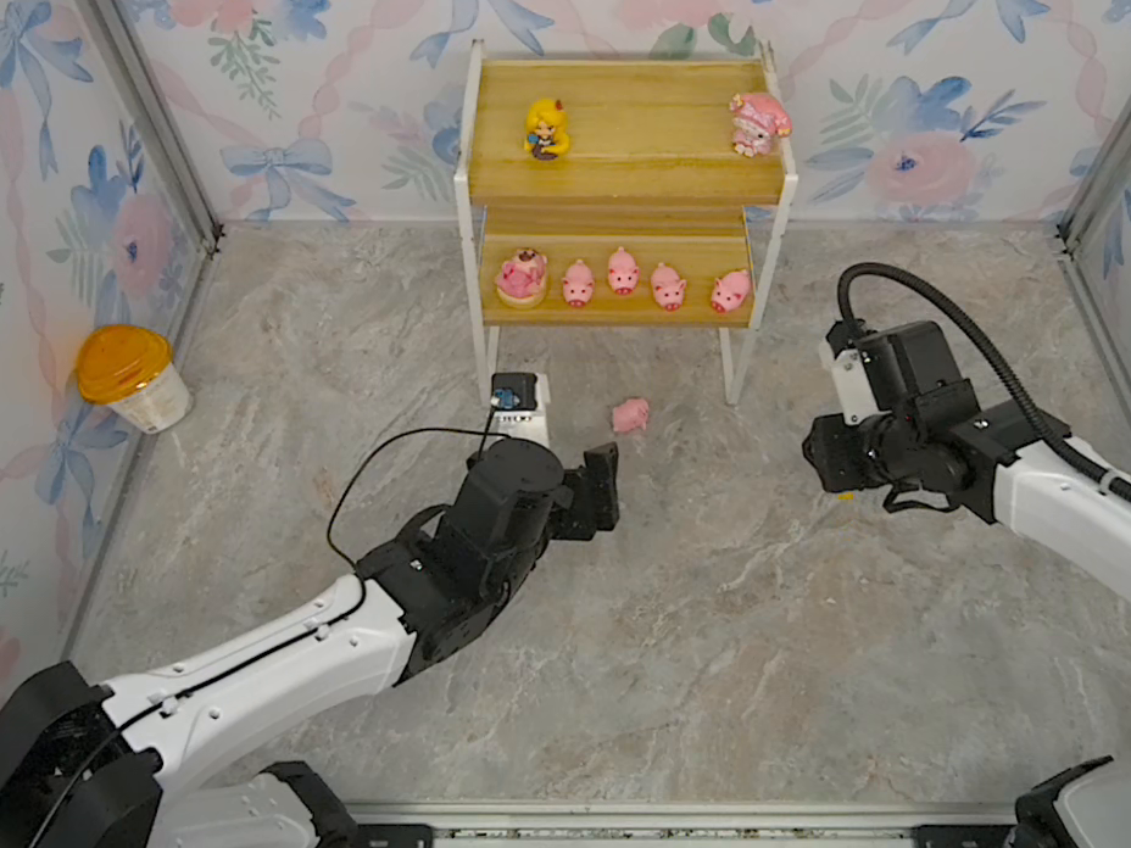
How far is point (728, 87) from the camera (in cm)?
89.5
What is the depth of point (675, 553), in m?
0.946
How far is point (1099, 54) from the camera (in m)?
1.066
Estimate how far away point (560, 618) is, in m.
0.899
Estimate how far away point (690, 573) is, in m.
0.931
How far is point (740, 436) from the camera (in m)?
1.036
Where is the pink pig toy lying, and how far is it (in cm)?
(668, 289), 92.8 cm
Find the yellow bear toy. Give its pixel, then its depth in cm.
(546, 117), 78.7 cm
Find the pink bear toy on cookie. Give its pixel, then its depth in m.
(521, 280), 0.924 m
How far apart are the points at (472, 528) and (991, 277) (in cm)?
85.2
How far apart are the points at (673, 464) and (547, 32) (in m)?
0.514
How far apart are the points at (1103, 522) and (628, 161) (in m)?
0.475
